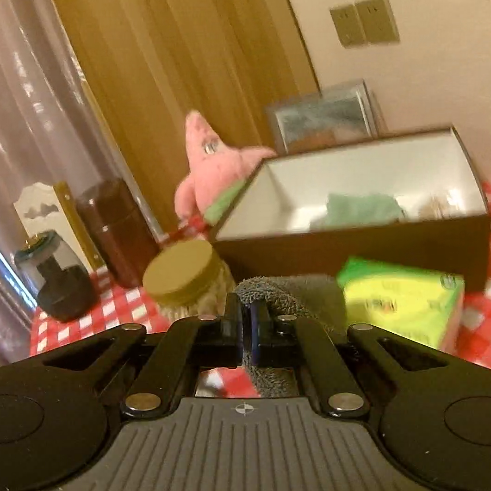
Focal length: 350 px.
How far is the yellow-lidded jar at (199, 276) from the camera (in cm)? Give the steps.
True size ~ 8.8 cm
Edges: (157, 305), (223, 261)
Size in pixels = sqrt((223 - 157)**2 + (305 - 261)**2) = 79 px
Depth = focal length * true size / size in pixels = 350 * 8.8 / 79 = 39.0 cm
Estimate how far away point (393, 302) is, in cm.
28.5
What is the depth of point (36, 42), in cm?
115.0
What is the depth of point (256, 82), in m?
0.756
